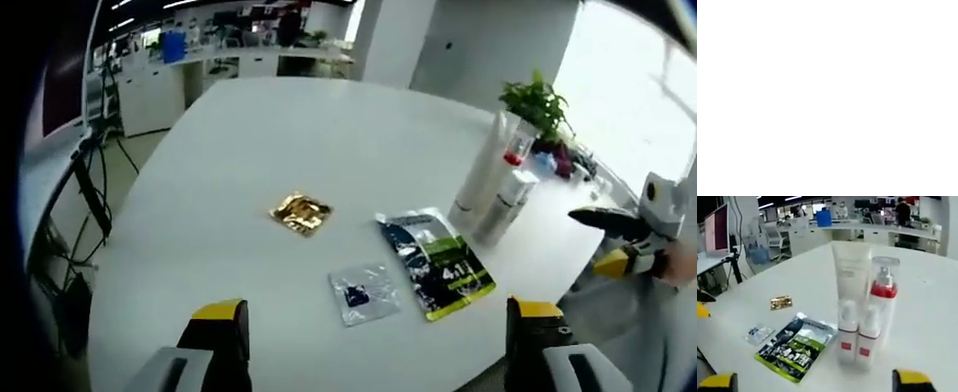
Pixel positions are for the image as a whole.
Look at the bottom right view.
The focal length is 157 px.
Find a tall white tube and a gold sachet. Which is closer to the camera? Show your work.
Tall white tube: at (851, 274), depth: about 21.8 cm
Gold sachet: at (781, 303), depth: about 45.4 cm
Depths: 21.8 < 45.4
Closer: tall white tube
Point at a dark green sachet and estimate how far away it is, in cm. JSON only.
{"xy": [795, 349], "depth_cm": 28.9}
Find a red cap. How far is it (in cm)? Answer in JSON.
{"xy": [883, 293], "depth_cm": 19.7}
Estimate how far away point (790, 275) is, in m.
0.646
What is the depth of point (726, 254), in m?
0.599
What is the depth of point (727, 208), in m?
0.510
